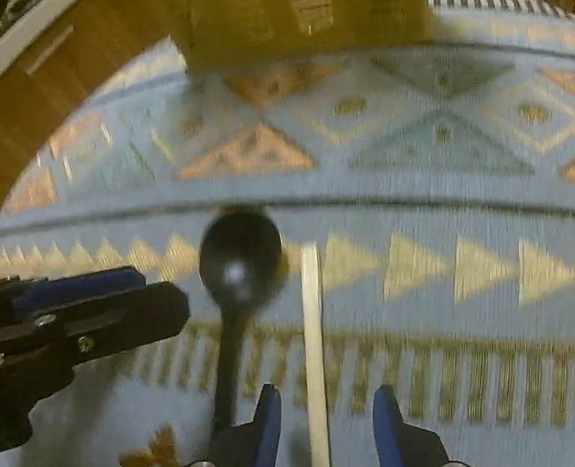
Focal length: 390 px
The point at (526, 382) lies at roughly 0.113m from the camera.
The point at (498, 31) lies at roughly 0.217m from the camera.
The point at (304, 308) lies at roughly 0.154m from the camera.
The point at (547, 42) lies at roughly 0.202m from the camera.
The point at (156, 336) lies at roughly 0.120m from the camera.
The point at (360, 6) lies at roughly 0.212m from the camera.
